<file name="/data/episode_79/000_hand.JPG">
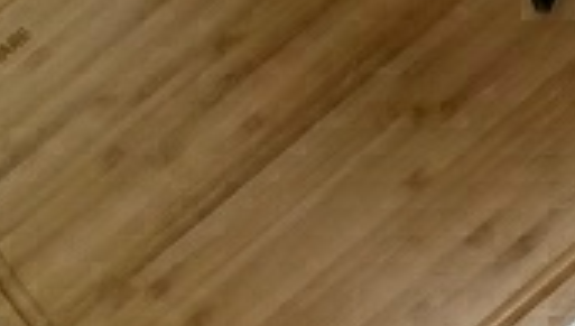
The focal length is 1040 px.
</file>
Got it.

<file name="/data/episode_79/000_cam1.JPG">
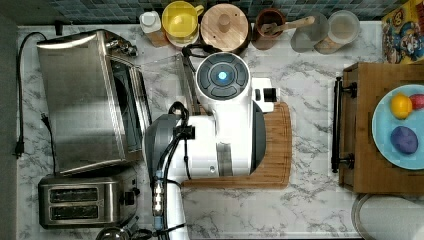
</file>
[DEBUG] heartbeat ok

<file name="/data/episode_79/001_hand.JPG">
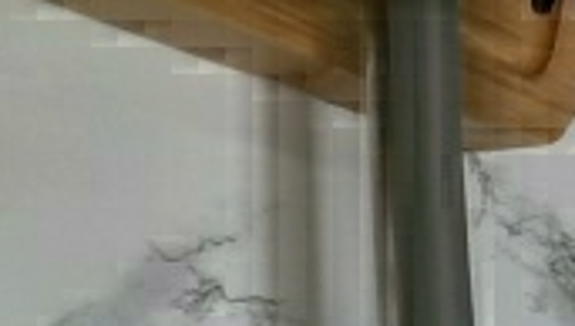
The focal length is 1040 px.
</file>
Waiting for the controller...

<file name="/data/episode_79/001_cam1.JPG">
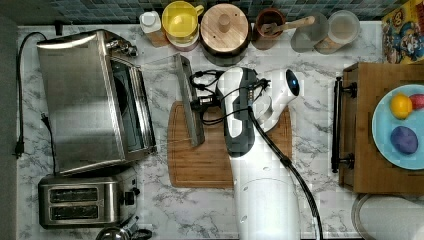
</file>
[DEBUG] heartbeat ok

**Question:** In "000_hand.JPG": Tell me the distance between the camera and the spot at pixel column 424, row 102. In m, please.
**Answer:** The spot at pixel column 424, row 102 sits about 0.446 m away.

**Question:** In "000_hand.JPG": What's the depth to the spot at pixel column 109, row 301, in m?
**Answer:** I'd say 0.462 m.

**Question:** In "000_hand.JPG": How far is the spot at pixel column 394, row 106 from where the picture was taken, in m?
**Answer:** About 0.448 m from the camera.

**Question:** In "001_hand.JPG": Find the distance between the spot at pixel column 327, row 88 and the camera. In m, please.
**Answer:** 0.213 m.

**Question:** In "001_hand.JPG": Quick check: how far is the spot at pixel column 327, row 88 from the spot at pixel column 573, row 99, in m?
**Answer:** About 0.070 m, straight-line.

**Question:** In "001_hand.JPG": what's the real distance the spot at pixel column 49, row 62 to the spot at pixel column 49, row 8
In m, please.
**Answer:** Around 0.009 m, point to point.

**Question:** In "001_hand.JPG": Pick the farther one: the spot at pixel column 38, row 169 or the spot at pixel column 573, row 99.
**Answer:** Farther: the spot at pixel column 573, row 99

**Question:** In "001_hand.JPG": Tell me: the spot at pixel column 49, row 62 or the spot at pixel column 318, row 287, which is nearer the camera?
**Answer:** The spot at pixel column 49, row 62.

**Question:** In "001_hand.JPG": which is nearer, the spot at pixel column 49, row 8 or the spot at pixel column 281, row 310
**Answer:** Looks like the spot at pixel column 49, row 8.

